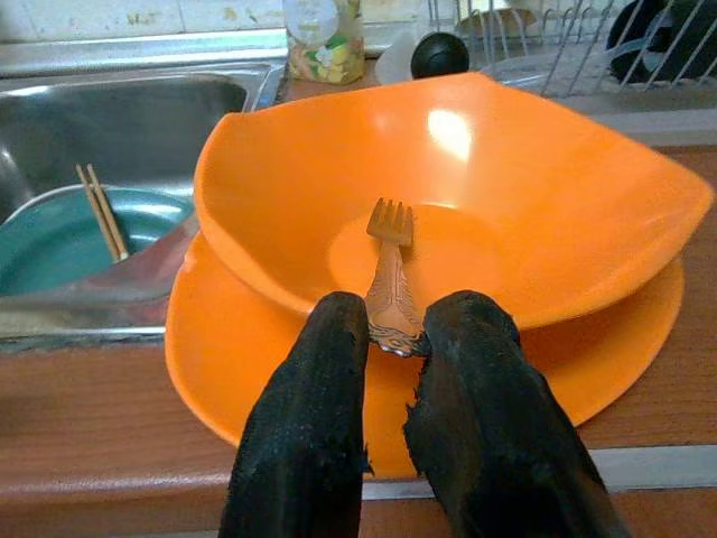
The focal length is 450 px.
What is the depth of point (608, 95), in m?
0.373
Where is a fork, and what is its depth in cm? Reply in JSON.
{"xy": [384, 331], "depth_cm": 11.5}
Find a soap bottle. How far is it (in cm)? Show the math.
Pixel: (325, 28)
Edges: (288, 42), (362, 42)
Span in pixels = 362 − 288 = 74 px
True span ≈ 7.8 cm
Depth = focal length × true span / span in pixels = 450 × 7.8 / 74 = 47.4 cm
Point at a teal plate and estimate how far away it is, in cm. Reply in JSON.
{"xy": [53, 246], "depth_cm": 43.4}
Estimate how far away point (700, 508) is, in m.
0.138
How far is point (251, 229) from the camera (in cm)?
19.1
